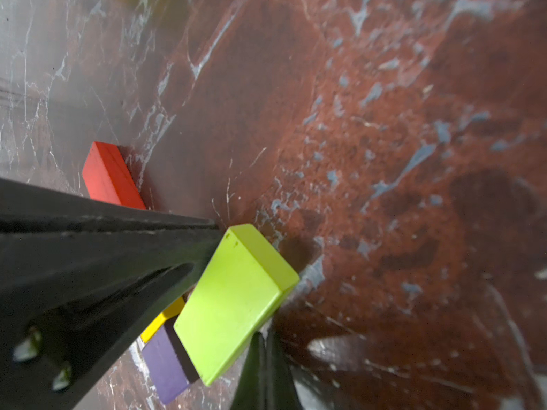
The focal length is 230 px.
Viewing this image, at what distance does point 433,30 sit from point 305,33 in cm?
4.0

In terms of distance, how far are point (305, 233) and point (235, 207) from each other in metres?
0.04

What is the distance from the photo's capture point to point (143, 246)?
75 mm

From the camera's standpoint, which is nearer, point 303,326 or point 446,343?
point 446,343

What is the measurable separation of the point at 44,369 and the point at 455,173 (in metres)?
0.13

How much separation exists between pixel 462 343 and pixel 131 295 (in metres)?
0.11

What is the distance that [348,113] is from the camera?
7.9cm

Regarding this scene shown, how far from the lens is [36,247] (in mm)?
59

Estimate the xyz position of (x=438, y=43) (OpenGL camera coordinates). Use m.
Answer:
(0.044, 0.041, -0.066)

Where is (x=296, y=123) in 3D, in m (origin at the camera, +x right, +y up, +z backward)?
(0.008, 0.028, -0.089)

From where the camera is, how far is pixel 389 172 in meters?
0.07

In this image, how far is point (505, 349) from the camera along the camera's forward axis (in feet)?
0.20

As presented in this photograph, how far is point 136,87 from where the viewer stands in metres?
0.15

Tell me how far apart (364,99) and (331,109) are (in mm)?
11

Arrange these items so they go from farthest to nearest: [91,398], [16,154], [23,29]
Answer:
[16,154] → [23,29] → [91,398]

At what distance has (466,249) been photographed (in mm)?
64

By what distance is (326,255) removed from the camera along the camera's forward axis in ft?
0.28

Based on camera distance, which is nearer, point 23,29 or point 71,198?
point 71,198

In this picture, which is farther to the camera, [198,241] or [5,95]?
[5,95]

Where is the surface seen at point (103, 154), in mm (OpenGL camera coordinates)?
(-111, 31, -148)

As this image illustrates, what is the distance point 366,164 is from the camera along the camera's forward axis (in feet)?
0.25

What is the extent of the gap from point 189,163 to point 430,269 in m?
0.11

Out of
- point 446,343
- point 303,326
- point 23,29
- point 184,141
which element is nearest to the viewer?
point 446,343
